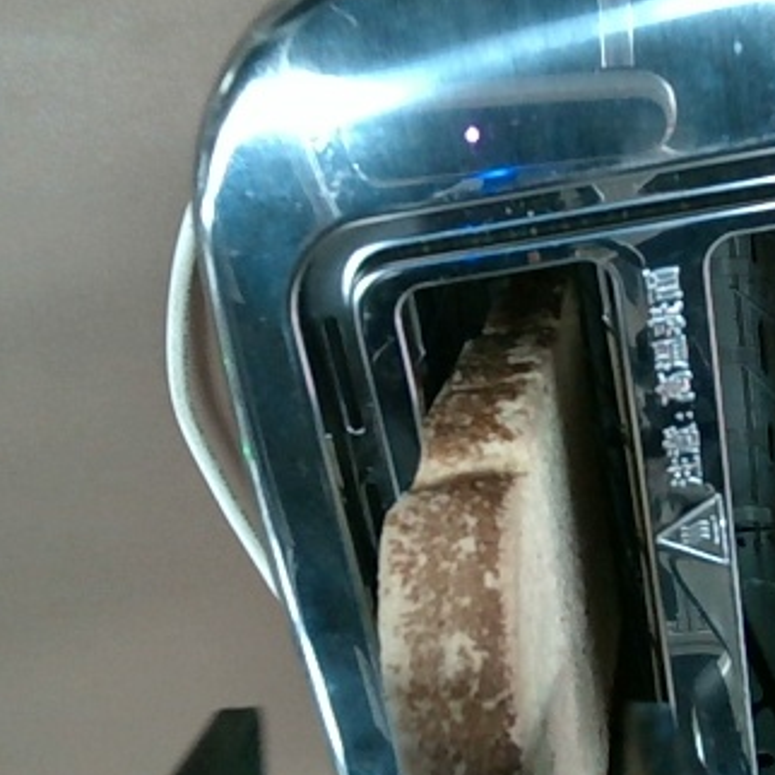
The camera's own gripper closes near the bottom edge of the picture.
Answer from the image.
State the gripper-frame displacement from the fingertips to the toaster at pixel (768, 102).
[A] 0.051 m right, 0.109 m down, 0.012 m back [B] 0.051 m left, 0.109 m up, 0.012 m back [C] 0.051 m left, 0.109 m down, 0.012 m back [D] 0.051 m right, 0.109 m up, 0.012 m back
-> D
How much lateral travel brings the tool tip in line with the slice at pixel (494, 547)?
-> 0.009 m right
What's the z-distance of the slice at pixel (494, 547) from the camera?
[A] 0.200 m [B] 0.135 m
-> B
